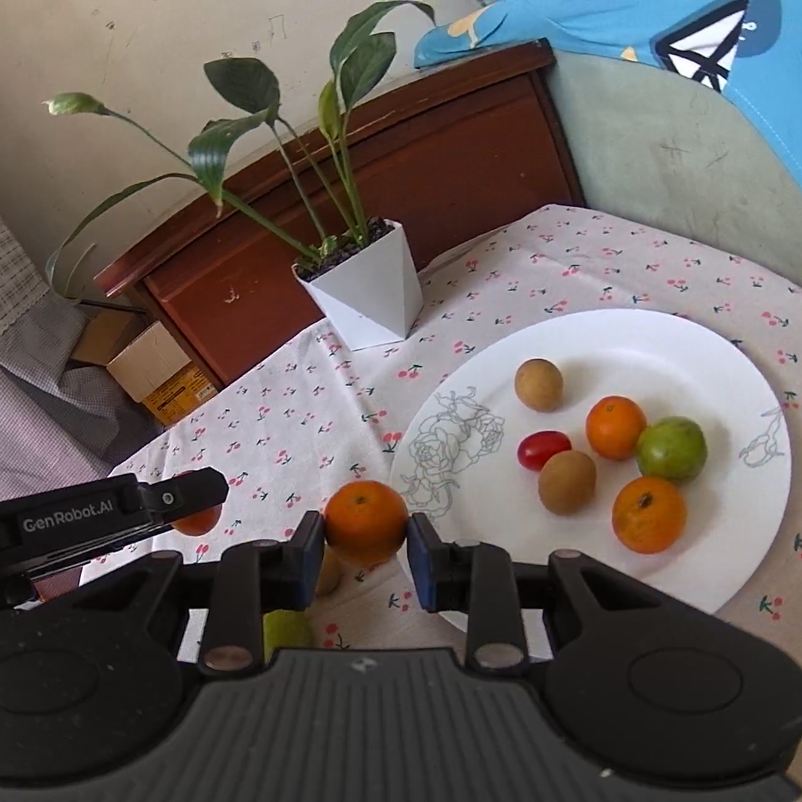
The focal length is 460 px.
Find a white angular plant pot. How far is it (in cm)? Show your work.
Position in the image: (370, 296)
Endpoints: (330, 321), (414, 268)
Apparent size = sqrt((414 - 330)**2 + (321 - 268)**2) = 99 px
Physical size ~ 8.0 cm
Depth = focal length * physical size / apparent size = 460 * 8.0 / 99 = 37.2 cm
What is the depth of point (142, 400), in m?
0.584
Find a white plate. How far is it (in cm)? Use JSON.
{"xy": [456, 469], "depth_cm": 23.7}
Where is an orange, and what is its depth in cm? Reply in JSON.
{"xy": [648, 508], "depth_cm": 14.4}
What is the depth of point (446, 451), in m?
0.244
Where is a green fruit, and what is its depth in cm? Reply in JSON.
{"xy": [672, 449], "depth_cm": 15.3}
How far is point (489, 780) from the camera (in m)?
0.035
